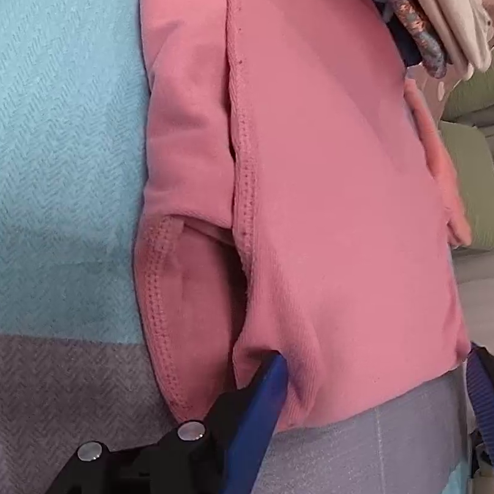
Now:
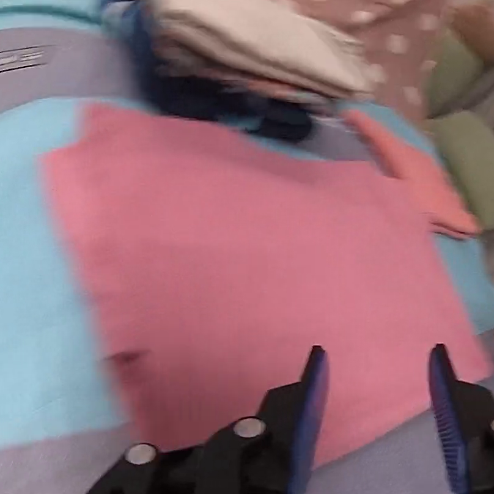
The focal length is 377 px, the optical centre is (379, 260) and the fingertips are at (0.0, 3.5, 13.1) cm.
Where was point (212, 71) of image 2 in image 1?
out of view
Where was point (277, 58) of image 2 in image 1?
out of view
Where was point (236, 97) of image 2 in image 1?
[371, 4]
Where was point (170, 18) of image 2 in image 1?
out of view
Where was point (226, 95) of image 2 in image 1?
out of view
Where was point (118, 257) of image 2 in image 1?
[219, 80]
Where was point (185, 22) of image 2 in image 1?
out of view
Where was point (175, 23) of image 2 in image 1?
out of view
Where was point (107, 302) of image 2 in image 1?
[193, 130]
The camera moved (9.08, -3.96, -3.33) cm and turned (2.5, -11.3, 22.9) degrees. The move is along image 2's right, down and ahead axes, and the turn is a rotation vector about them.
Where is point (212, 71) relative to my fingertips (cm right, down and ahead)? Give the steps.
In image 1: out of view, so can't triangulate
Depth ≈ 23.7 cm
Right of the camera ≈ -12.5 cm
Down from the camera ≈ -14.2 cm
From the fingertips = (right, down, depth) - fingertips = (-12.5, -14.2, 23.7) - (0.0, 3.5, 13.1) = (-12.5, -17.7, 10.6) cm
If I closed now, would that point be between the fingertips? no
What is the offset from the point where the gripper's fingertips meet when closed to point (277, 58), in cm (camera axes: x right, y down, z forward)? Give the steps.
In image 1: out of view, so can't triangulate
Depth ≈ 25.5 cm
Right of the camera ≈ -7.9 cm
Down from the camera ≈ -15.7 cm
From the fingertips = (right, down, depth) - fingertips = (-7.9, -15.7, 25.5) - (0.0, 3.5, 13.1) = (-7.9, -19.2, 12.4) cm
If I closed now, would that point be between the fingertips? no
